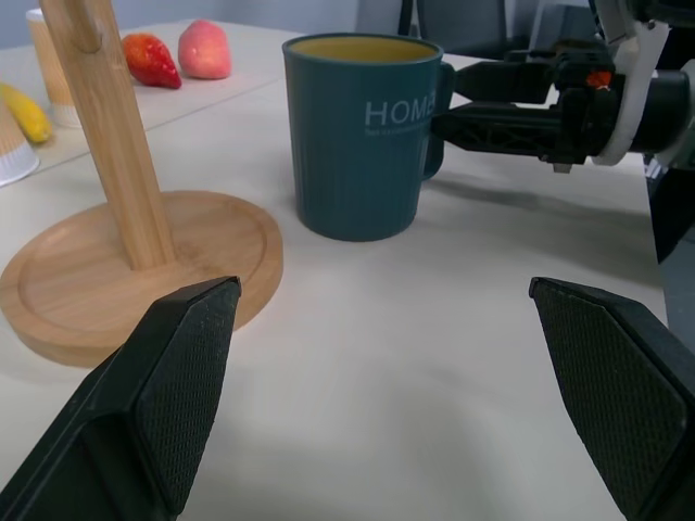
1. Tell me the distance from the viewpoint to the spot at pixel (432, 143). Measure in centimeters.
24.9
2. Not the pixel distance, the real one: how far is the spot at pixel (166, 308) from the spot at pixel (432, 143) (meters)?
0.207
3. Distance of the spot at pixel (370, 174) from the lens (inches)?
8.5
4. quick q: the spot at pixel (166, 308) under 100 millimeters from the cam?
yes
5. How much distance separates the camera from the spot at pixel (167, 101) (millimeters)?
437
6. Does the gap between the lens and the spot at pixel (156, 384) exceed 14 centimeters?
no
